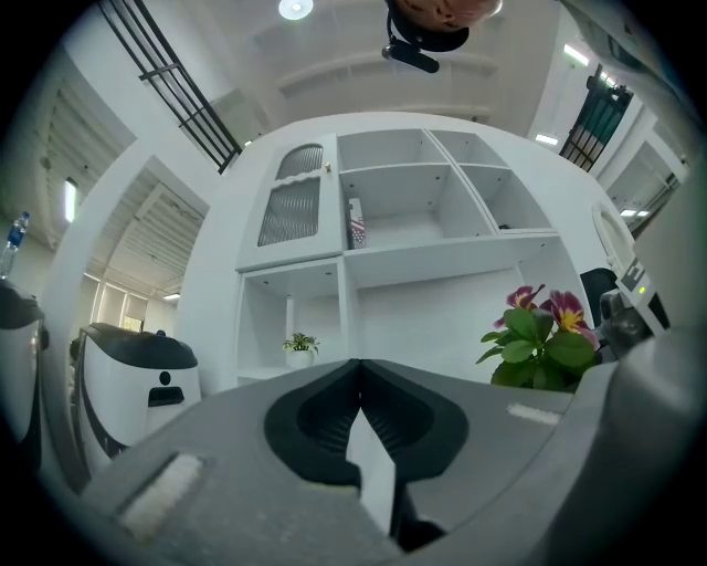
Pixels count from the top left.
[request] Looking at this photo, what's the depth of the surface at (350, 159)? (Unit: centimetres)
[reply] About 72.1 centimetres.
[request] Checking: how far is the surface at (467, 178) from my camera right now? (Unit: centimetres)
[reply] I'd say 43.6 centimetres.
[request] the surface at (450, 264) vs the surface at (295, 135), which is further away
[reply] I think the surface at (295, 135).
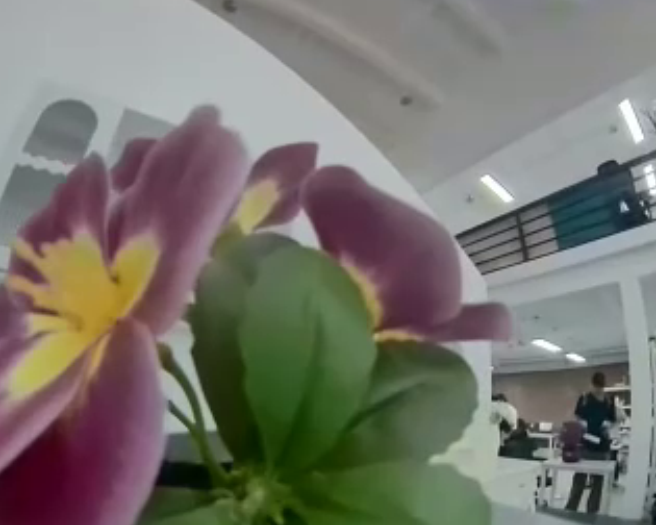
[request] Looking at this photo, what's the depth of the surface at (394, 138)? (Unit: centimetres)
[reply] About 525.6 centimetres.
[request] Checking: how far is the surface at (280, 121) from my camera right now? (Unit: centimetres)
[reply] I'd say 166.9 centimetres.
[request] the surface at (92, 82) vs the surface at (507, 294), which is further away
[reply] I think the surface at (507, 294).
